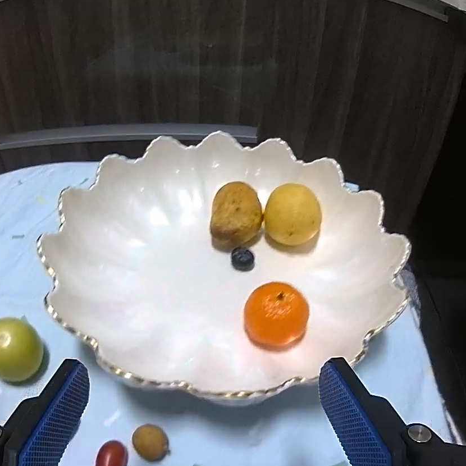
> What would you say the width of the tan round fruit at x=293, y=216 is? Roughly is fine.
about 51 millimetres
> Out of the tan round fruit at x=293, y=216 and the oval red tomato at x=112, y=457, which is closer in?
the oval red tomato
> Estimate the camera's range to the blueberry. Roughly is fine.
about 293 millimetres
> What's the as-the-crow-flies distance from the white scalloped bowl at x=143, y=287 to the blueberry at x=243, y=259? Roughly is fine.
about 88 millimetres
